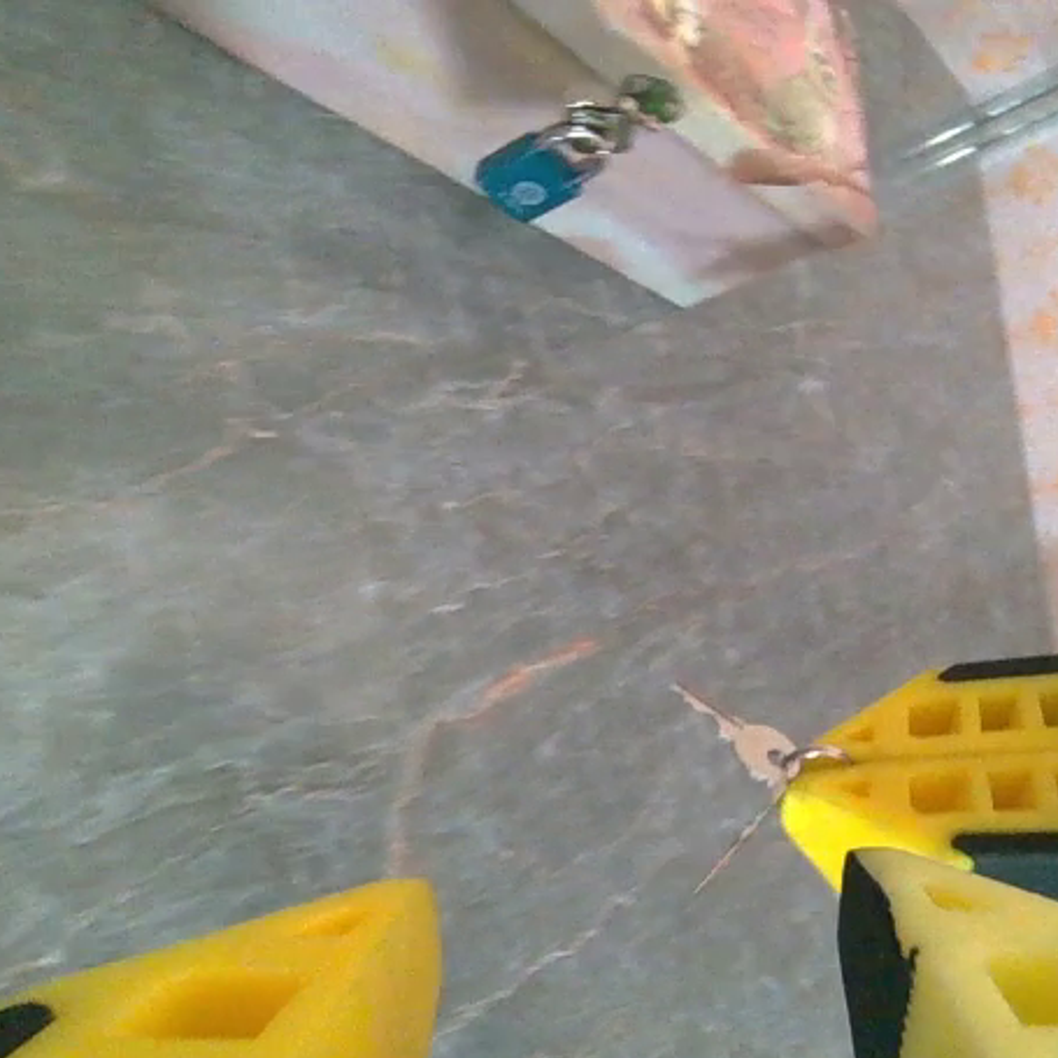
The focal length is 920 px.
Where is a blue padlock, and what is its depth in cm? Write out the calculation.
Position in the image: (526, 175)
Edges: (521, 138), (559, 205)
Span in pixels = √((559 - 521)² + (205 - 138)²) = 77 px
Actual span ≈ 2.4 cm
Depth = focal length × actual span / span in pixels = 920 × 2.4 / 77 = 28.7 cm
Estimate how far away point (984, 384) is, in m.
0.69
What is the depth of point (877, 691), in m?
0.47
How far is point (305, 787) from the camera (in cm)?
22.5
